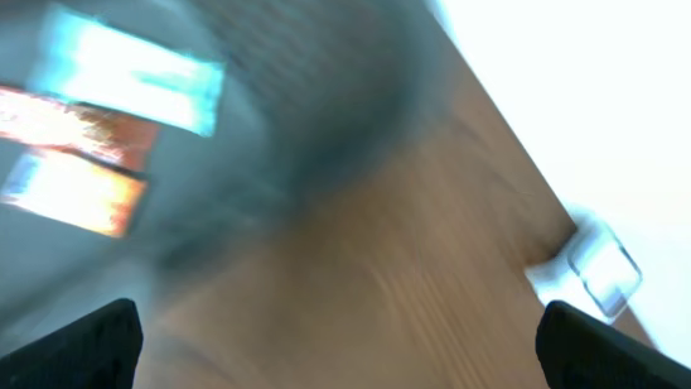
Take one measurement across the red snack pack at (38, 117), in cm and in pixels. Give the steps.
True span ≈ 4.4 cm
Edge pixels: (32, 145), (44, 96)
Apparent span = sqrt((44 - 32)^2 + (145 - 96)^2) = 50 px
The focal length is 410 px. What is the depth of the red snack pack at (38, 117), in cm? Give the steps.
Distance = focal length * true span / apparent span = 410 * 4.4 / 50 = 36.1 cm
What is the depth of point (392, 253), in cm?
51.8
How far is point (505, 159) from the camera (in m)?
0.629
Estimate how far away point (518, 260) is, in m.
0.600
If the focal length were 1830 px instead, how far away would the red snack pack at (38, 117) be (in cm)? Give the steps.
Distance = focal length * true span / apparent span = 1830 * 4.4 / 50 = 161.0 cm
